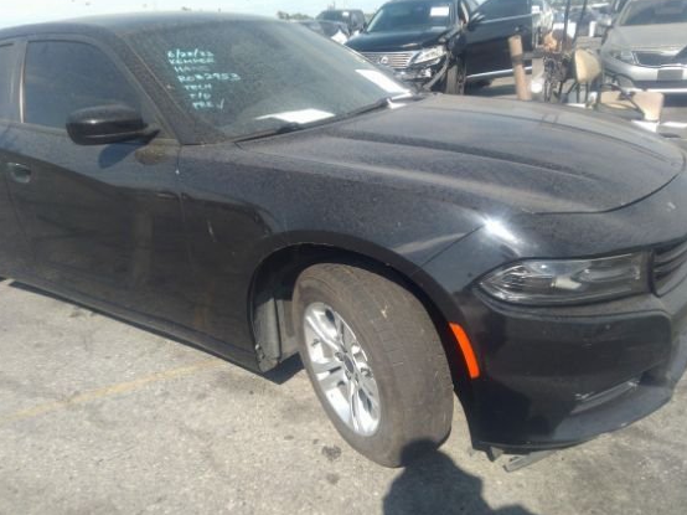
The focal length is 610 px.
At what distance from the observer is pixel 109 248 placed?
111 inches

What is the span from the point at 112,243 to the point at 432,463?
5.56 ft

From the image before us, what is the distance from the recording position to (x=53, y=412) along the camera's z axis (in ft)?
9.41

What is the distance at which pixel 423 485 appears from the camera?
2222mm

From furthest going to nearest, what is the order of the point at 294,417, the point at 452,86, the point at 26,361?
the point at 452,86, the point at 26,361, the point at 294,417

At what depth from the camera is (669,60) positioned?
8.28 m

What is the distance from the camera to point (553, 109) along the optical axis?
9.84 ft

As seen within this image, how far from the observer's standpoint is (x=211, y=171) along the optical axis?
2.36 m

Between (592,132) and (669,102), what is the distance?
7356mm

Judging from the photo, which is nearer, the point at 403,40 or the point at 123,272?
the point at 123,272

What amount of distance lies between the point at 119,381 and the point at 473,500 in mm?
1838

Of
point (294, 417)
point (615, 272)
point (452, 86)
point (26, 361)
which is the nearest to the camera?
point (615, 272)

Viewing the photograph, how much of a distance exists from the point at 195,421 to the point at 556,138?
76.5 inches

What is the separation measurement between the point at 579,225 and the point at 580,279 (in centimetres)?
16

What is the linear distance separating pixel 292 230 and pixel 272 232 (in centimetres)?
10

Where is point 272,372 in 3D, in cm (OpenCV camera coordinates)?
(-35, 57, 301)

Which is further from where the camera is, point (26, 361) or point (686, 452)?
point (26, 361)

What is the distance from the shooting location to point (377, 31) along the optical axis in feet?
33.1

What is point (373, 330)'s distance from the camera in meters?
2.01

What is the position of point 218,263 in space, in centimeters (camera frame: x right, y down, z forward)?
(-49, 2, 241)

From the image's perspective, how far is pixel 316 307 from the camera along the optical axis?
7.59ft

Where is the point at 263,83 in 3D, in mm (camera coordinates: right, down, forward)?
(-364, -792, 2795)

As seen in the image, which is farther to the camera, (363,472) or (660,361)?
(363,472)
